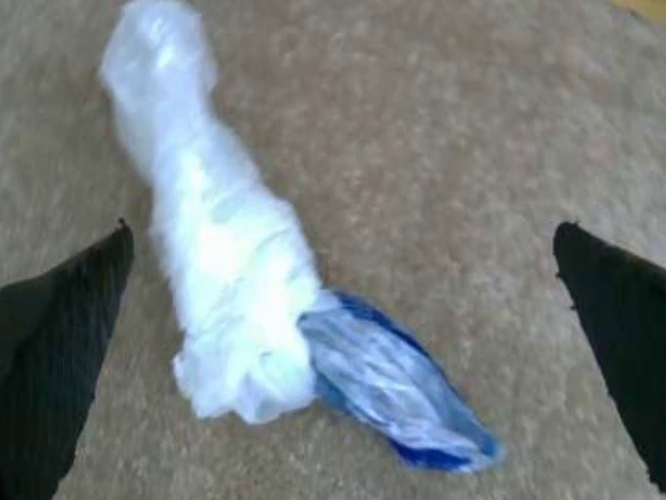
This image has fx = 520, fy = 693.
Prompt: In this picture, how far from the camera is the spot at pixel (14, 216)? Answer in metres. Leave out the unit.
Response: 0.209

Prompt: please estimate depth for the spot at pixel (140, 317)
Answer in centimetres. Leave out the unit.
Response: 20.9

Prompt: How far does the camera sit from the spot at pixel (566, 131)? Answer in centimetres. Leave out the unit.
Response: 26.9

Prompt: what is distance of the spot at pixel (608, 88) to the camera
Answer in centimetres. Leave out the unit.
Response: 28.1

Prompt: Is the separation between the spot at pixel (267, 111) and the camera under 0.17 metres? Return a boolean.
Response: false

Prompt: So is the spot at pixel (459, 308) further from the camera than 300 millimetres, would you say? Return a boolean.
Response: false

